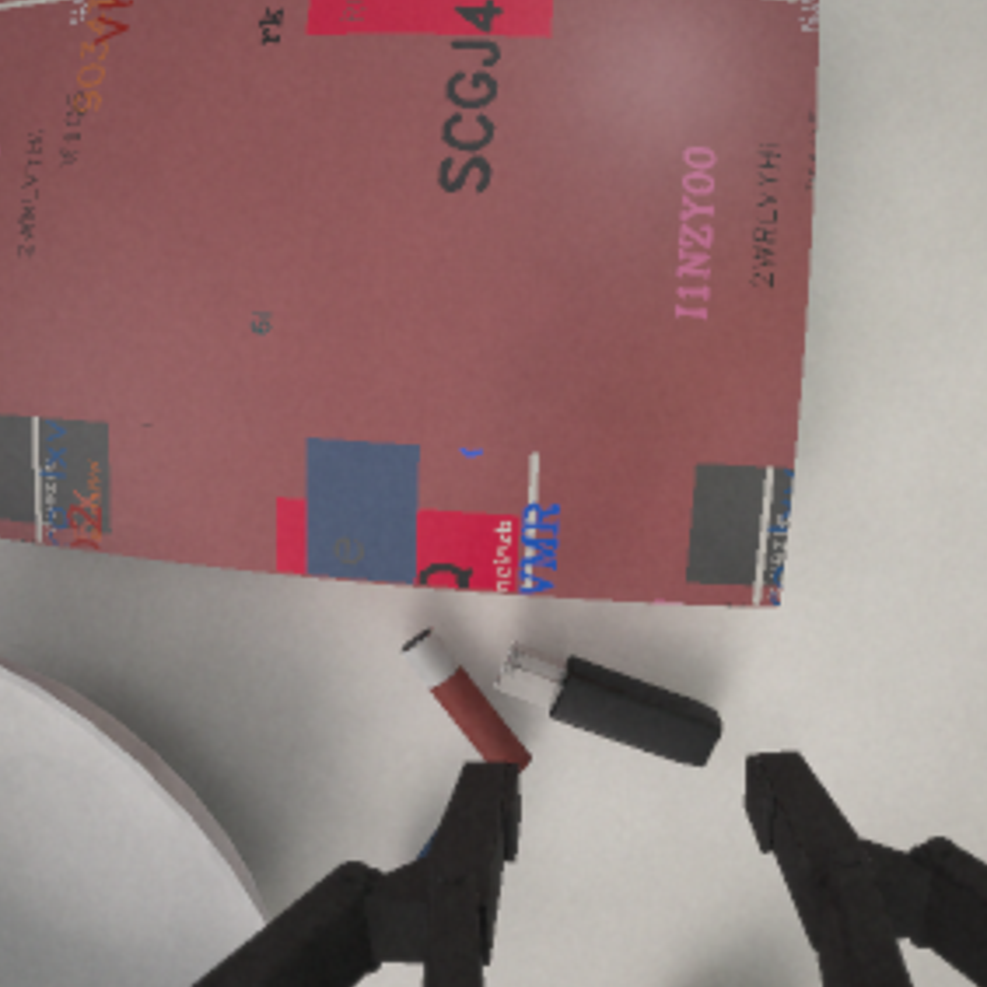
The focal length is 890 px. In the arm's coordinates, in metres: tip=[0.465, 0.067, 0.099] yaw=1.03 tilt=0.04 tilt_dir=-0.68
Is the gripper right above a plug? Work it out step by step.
Plug: pixel (614, 705)
Going straight down, the gripper lands at: (622, 693)
Error right in the picture ≈ -0.002 m
Error up in the picture ≈ -0.002 m
Picture right, in the arm's axes = (cos(yaw), sin(yaw)) = (cos(1.03), sin(1.03)) = (0.515, 0.857)
Picture up, in the arm's axes = (-sin(yaw), cos(yaw)) = (-0.857, 0.515)
Move = error right × picture right + error up × picture up = -0.002 × (0.515, 0.857) + (-0.002) × (-0.857, 0.515) = (0.001, -0.003) m
Target = tip + move = (0.465, 0.067) + (0.001, -0.003) = (0.466, 0.064) m
Length of the move = √(0.001² + (-0.003)²) = 0.003 m
Lined up (within 0.02 m)? 0.003 < 0.02, so yes
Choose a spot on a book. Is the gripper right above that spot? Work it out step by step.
Book: pixel (386, 260)
Going straight down, the gripper lands at: (622, 693)
Error right in the picture ≈ -0.051 m
Error up in the picture ≈ 0.104 m
Picture right, in the arm's axes = (cos(yaw), sin(yaw)) = (cos(1.03), sin(1.03)) = (0.515, 0.857)
Picture up, in the arm's axes = (-sin(yaw), cos(yaw)) = (-0.857, 0.515)
Move = error right × picture right + error up × picture up = -0.051 × (0.515, 0.857) + 0.104 × (-0.857, 0.515) = (-0.115, 0.010) m
Target = tip + move = (0.465, 0.067) + (-0.115, 0.010) = (0.350, 0.077) m
Length of the move = √((-0.115)² + 0.010²) = 0.115 m
Lined up (within 0.02 m)? 0.115 ≥ 0.02, so no
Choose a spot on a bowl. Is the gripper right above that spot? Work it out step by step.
Bowl: pixel (8, 866)
Going straight down, the gripper lands at: (622, 693)
Error right in the picture ≈ -0.203 m
Error up in the picture ≈ -0.082 m
Picture right, in the arm's axes = (cos(yaw), sin(yaw)) = (cos(1.03), sin(1.03)) = (0.515, 0.857)
Picture up, in the arm's axes = (-sin(yaw), cos(yaw)) = (-0.857, 0.515)
Move = error right × picture right + error up × picture up = -0.203 × (0.515, 0.857) + (-0.082) × (-0.857, 0.515) = (-0.034, -0.216) m
Target = tip + move = (0.465, 0.067) + (-0.034, -0.216) = (0.431, -0.149) m
Length of the move = √((-0.034)² + (-0.216)²) = 0.219 m
Lined up (within 0.02 m)? 0.219 ≥ 0.02, so no
